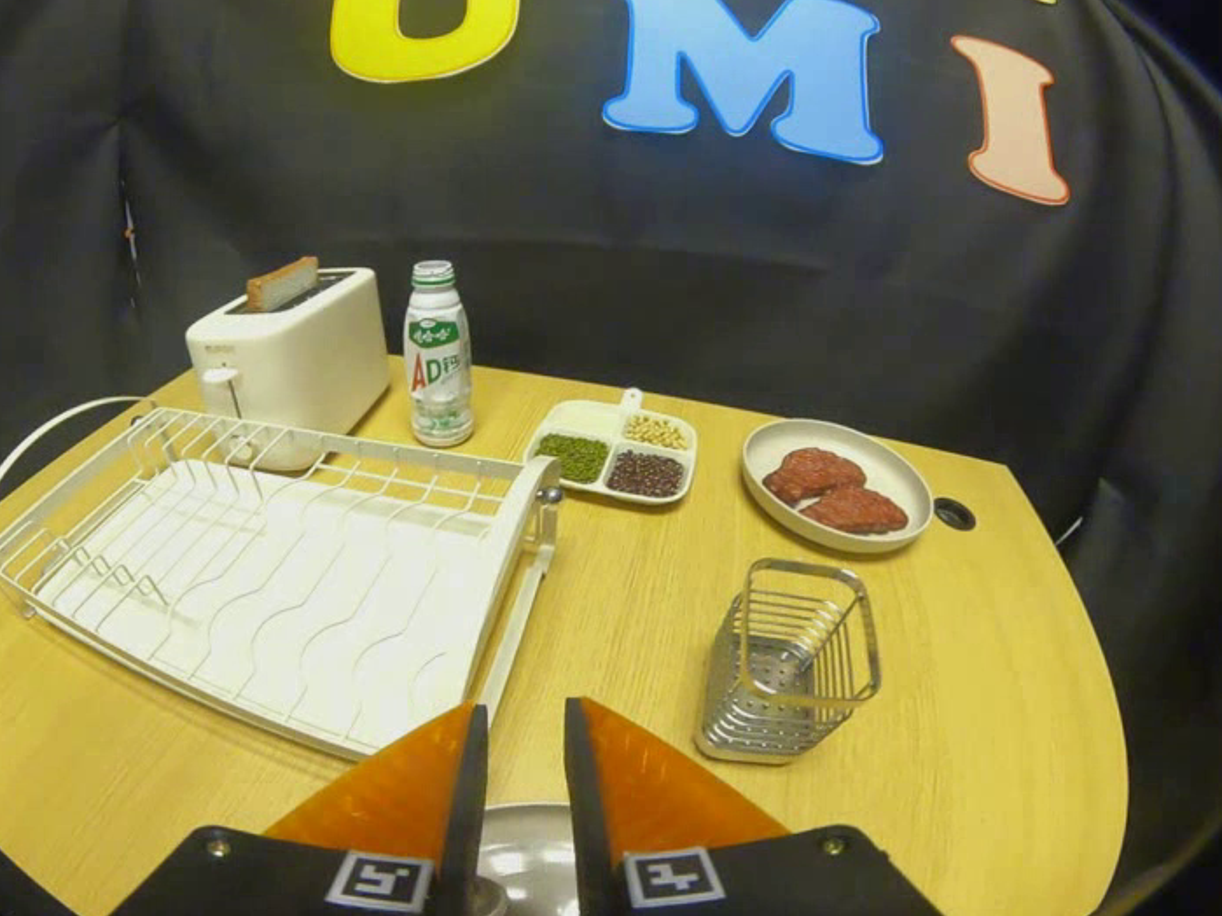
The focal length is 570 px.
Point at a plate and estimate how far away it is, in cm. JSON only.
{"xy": [593, 420], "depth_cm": 60.5}
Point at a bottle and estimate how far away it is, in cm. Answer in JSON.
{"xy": [437, 336], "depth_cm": 49.2}
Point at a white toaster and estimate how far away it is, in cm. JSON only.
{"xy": [289, 362], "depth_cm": 45.0}
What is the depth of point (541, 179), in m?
0.621
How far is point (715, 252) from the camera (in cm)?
63.8
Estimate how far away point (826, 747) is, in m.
0.286
